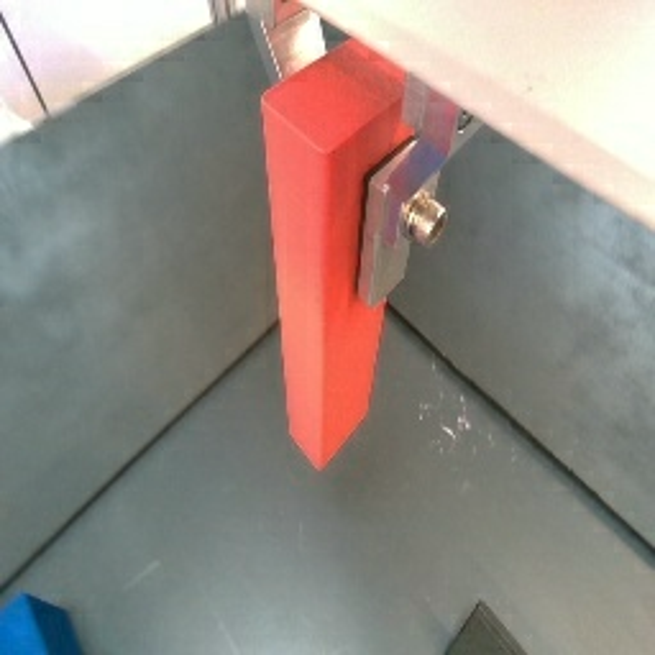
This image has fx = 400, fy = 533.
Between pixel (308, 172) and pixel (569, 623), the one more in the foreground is pixel (308, 172).
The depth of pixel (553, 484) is 31.8 cm.
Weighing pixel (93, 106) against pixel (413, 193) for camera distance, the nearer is pixel (413, 193).
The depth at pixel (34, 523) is 31.0 cm.
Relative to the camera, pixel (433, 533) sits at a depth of 30.7 cm.
